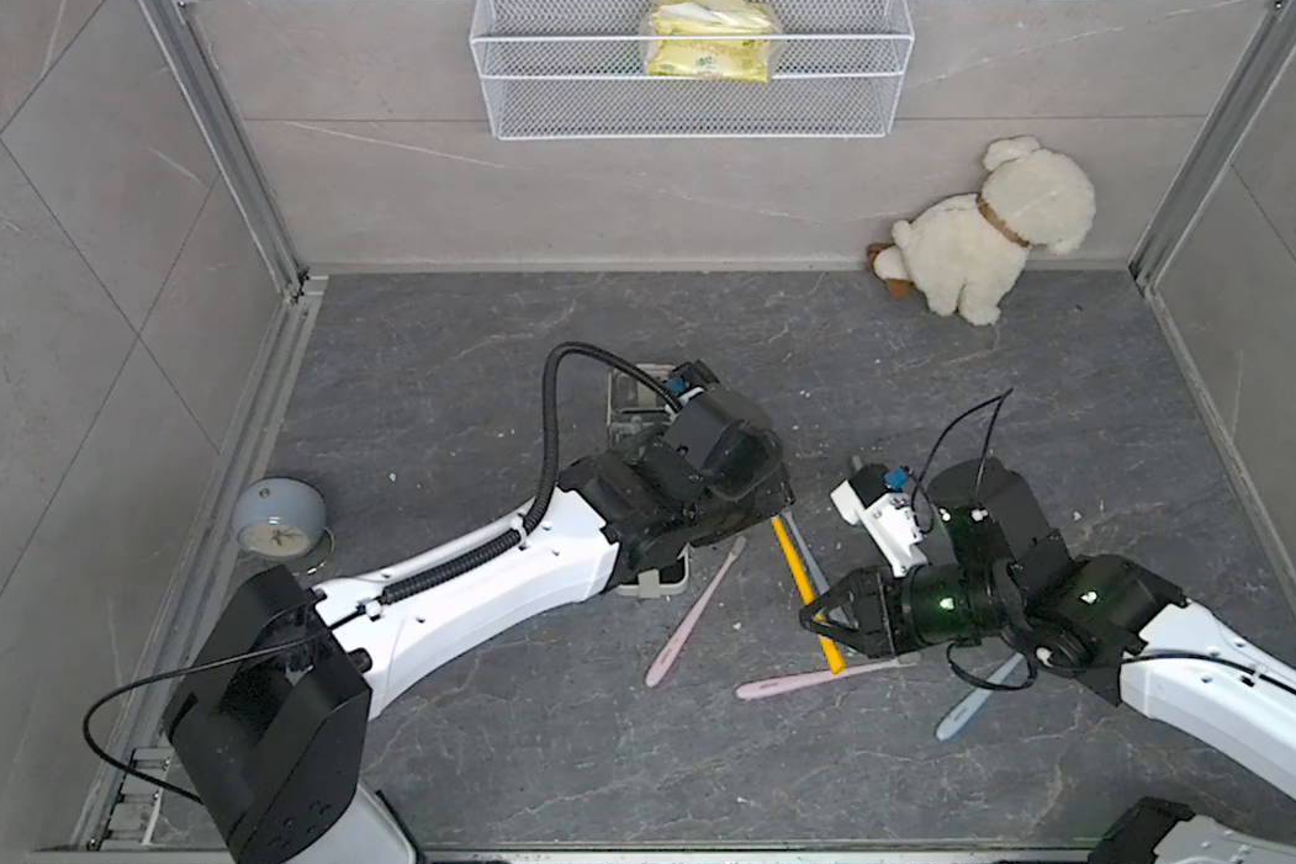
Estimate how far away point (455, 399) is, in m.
1.091
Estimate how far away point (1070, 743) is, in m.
0.844
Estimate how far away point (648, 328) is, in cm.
116.4
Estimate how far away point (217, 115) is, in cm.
104.8
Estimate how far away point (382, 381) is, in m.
1.116
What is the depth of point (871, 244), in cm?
123.1
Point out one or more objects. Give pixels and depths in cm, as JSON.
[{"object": "cream toothbrush holder organizer", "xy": [646, 406], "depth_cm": 108.0}, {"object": "yellow wipes packet", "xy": [718, 33], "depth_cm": 89.2}, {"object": "white wire mesh basket", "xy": [841, 62], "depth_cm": 90.7}, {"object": "white plush dog toy", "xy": [963, 254], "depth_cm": 111.5}]
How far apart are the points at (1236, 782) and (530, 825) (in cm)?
64.3
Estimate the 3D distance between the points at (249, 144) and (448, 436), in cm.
43.9
